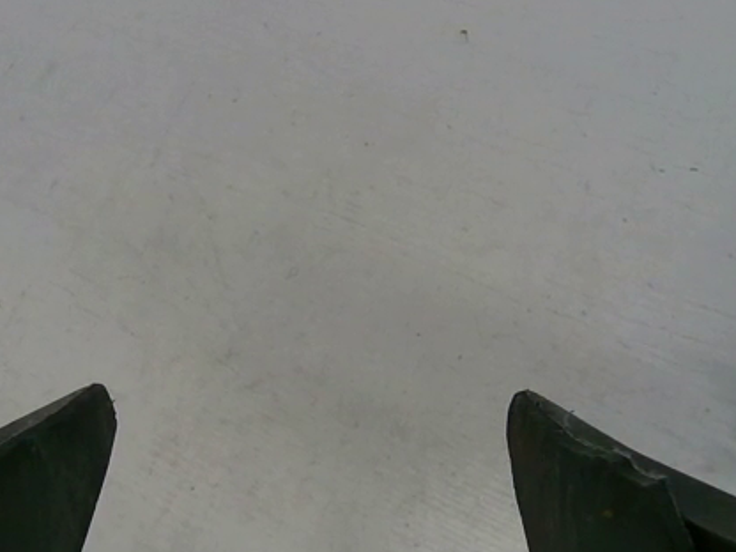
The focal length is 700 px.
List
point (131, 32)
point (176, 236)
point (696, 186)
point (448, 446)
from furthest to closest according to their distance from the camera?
point (131, 32) > point (176, 236) > point (696, 186) > point (448, 446)

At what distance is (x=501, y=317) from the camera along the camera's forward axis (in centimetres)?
33.7

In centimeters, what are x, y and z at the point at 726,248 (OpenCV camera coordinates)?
(17.0, -1.2, 33.7)

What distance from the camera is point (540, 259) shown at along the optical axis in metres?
0.348

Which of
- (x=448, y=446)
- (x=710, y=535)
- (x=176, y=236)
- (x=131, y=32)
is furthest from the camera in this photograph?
(x=131, y=32)

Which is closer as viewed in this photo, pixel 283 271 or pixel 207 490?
pixel 207 490

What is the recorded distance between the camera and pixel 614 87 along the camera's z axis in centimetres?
38.9

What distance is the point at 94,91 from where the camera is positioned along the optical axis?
17.54 inches

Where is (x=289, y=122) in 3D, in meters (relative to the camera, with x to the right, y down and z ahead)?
(-0.046, -0.088, 0.410)

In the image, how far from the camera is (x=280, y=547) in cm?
30.0

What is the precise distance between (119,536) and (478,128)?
280mm

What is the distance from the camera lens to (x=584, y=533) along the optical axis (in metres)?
0.105

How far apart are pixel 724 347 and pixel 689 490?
25.2 centimetres

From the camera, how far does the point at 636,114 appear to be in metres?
0.379

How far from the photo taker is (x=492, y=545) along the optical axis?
0.950 feet

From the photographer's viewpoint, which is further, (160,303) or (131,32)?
(131,32)

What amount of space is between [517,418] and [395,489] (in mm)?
175

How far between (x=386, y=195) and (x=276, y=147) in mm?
74

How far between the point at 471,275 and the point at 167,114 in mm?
215

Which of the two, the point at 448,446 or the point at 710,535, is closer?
the point at 710,535

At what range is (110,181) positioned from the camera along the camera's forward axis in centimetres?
41.0

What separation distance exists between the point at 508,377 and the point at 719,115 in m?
0.181

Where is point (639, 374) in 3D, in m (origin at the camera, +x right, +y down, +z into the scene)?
(0.123, 0.045, 0.315)
